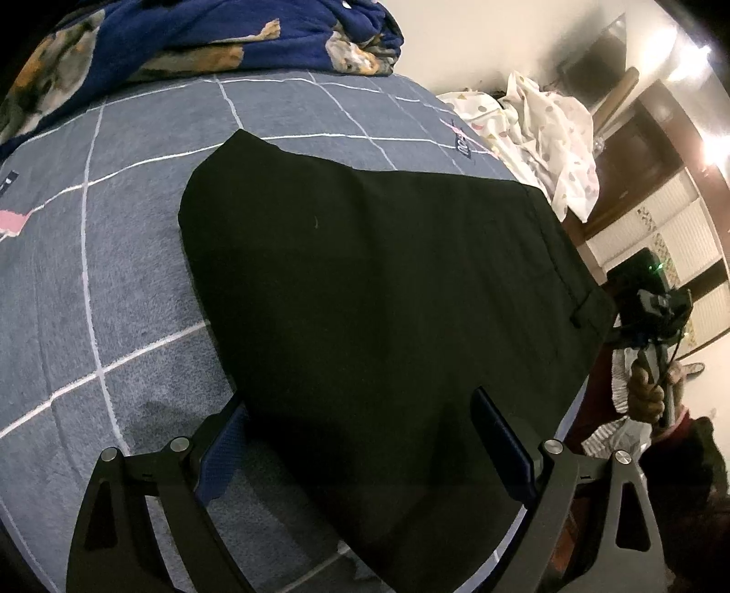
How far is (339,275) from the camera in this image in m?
0.128

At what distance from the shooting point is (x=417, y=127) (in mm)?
317

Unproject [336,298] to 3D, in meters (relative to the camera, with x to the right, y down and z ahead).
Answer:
(-0.012, -0.004, 0.122)

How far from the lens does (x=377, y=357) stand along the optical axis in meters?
0.118

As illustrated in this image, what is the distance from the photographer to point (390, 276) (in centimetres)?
14.0

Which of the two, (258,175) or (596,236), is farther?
(596,236)

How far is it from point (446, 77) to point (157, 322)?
95.4cm

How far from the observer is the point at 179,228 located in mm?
124

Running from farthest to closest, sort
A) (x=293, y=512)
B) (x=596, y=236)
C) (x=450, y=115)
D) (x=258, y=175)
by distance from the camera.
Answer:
(x=596, y=236)
(x=450, y=115)
(x=258, y=175)
(x=293, y=512)

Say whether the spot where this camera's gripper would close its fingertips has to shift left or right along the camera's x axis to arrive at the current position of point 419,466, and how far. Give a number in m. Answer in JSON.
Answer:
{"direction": "right", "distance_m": 0.023}

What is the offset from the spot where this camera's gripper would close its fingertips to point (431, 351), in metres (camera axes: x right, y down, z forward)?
(0.033, -0.013, 0.003)

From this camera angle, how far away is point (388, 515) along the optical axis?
0.295ft

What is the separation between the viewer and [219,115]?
16.9cm

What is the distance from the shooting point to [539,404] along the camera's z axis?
6.13 inches

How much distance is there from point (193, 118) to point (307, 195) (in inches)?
5.64

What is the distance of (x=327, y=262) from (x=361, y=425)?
0.073m

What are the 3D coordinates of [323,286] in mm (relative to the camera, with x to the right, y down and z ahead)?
(-18, -9, 121)

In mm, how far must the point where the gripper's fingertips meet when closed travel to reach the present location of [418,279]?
60

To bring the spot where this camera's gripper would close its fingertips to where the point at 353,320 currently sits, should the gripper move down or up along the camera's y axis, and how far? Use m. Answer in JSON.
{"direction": "up", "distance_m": 0.029}

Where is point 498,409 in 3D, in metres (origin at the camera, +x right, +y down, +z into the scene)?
(0.049, 0.037, 0.090)

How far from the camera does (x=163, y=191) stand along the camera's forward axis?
0.412ft

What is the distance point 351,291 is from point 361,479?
0.263 ft

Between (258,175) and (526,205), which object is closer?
(258,175)

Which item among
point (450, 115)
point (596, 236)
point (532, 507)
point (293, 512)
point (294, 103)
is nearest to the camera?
point (532, 507)

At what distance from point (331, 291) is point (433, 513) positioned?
11.0 centimetres

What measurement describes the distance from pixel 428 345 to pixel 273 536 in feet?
0.383
